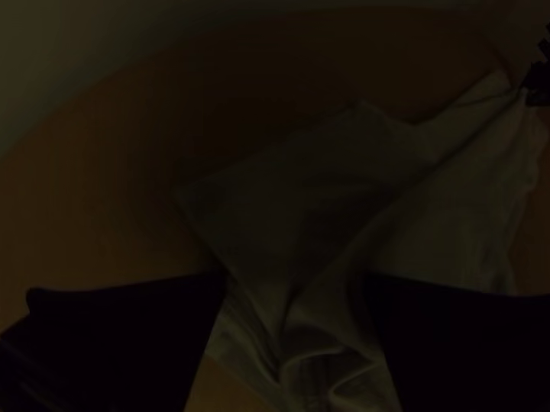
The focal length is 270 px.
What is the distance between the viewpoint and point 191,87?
0.216 meters

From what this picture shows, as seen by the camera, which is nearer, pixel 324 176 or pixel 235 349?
pixel 235 349

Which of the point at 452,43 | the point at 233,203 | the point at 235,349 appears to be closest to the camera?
the point at 235,349

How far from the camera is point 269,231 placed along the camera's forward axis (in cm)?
16.3

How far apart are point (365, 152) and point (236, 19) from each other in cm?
24.7

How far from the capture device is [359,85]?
0.803 feet

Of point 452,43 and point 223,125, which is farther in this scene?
point 452,43

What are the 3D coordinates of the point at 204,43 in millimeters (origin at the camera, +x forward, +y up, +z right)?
(246, 180, -81)

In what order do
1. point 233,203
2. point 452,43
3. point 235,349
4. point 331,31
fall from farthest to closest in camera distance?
point 452,43 → point 331,31 → point 233,203 → point 235,349

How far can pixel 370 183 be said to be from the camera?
0.193 m

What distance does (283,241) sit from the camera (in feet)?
0.521

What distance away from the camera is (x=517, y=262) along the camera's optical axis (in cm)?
18.6

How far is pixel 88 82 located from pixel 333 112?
0.263 meters

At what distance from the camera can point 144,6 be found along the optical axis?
7.56 inches

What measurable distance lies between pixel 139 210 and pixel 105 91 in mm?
147

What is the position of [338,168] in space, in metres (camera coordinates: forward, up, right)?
(0.198, 0.029, 0.049)

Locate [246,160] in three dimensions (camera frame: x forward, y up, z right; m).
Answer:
(0.191, 0.033, -0.021)

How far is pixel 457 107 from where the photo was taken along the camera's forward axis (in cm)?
26.0

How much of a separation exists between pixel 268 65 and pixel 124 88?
0.146m

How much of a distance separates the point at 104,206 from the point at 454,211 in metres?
0.276

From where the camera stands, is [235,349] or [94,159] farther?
[94,159]

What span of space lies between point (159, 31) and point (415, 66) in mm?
329

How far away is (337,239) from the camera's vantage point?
15.7 centimetres
